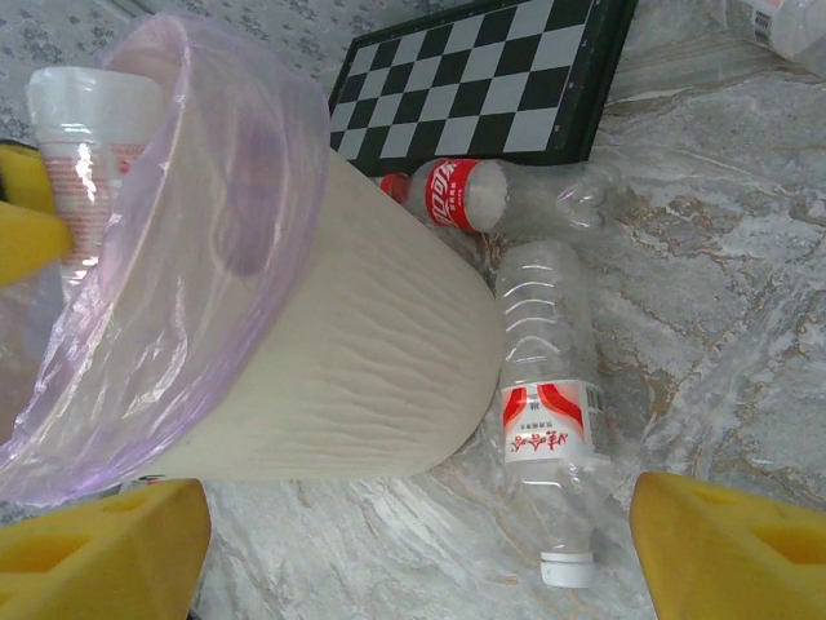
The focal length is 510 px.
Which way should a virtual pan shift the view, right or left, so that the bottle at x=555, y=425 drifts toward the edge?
left

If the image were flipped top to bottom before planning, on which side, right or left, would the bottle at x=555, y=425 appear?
right

